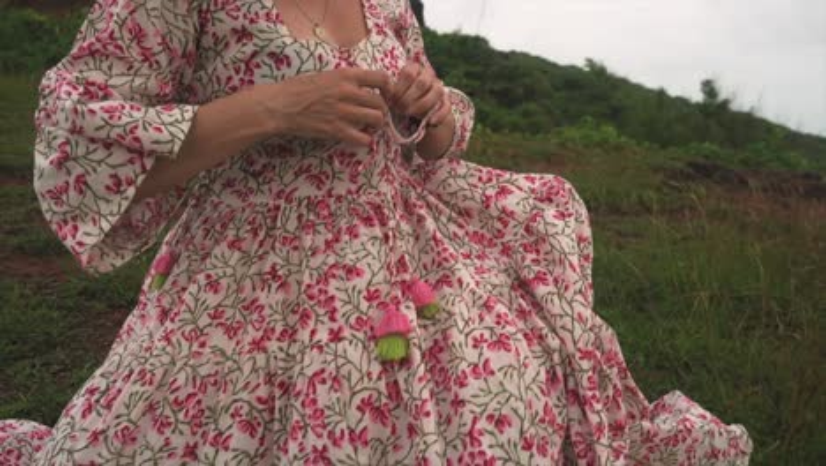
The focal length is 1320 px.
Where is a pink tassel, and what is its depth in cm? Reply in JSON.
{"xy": [392, 336], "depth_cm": 138.4}
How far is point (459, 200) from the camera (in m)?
1.628
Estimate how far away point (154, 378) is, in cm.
140.7
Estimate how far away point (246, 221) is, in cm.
149.5
